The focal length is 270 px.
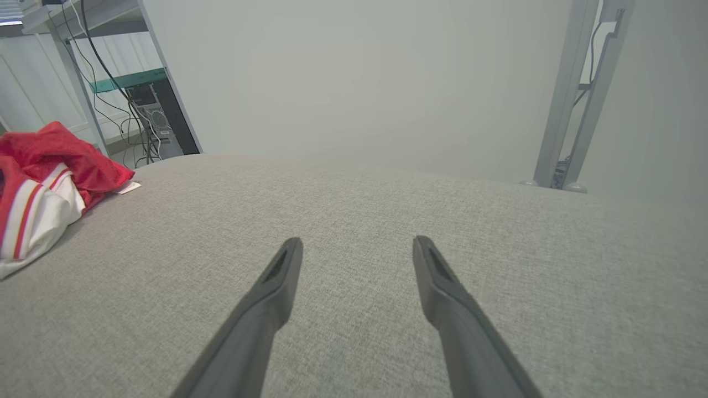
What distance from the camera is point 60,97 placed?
1.501 m

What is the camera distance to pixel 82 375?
125 mm

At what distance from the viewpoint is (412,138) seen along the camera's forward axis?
55.5cm

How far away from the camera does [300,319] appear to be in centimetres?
13.7

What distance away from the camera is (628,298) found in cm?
12.7

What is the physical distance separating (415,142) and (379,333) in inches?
18.85

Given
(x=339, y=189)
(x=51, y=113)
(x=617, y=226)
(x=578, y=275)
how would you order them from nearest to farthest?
(x=578, y=275), (x=617, y=226), (x=339, y=189), (x=51, y=113)

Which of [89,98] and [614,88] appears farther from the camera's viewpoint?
[89,98]

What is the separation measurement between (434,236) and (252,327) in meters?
0.144

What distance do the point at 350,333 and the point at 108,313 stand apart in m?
0.147

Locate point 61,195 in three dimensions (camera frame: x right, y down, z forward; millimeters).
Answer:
(-291, -3, 261)

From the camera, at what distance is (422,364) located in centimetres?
11.1

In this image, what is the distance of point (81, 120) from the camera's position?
1585mm

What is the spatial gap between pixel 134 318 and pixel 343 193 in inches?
6.95

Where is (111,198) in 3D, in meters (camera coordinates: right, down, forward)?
(-0.291, 0.000, 0.322)

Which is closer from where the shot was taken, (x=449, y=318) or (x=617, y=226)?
(x=449, y=318)

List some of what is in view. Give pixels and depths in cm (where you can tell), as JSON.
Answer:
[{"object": "garment", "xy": [43, 172]}, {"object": "metal frame post", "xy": [569, 110], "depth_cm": 41.8}]

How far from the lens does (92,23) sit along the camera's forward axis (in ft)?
2.704
